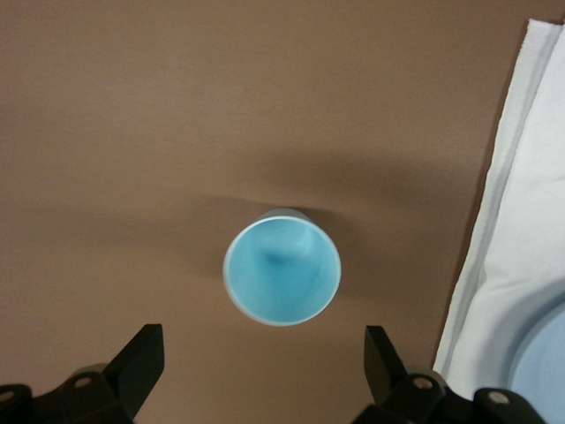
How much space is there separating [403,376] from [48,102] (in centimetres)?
32.3

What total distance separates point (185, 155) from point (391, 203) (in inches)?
7.18

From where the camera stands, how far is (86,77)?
27.6cm

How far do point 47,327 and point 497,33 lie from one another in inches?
18.57

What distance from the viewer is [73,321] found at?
1.054 feet

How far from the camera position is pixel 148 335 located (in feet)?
0.452

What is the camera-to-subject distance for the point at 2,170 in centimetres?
29.1

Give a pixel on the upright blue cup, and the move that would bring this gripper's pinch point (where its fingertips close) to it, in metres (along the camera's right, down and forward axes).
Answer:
(282, 271), offset (0.008, -0.013, 0.140)

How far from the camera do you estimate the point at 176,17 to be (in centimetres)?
26.7

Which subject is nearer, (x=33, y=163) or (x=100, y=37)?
(x=100, y=37)

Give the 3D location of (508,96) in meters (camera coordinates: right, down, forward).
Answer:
(0.184, -0.098, 0.280)

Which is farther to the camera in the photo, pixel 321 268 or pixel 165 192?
pixel 165 192

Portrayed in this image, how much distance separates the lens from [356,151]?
0.952 ft

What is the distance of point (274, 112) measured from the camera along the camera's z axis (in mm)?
283

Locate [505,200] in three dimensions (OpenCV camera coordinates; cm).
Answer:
(19.2, -1.4, 29.6)

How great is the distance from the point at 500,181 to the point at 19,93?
41.0 centimetres

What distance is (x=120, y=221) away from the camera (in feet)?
0.990
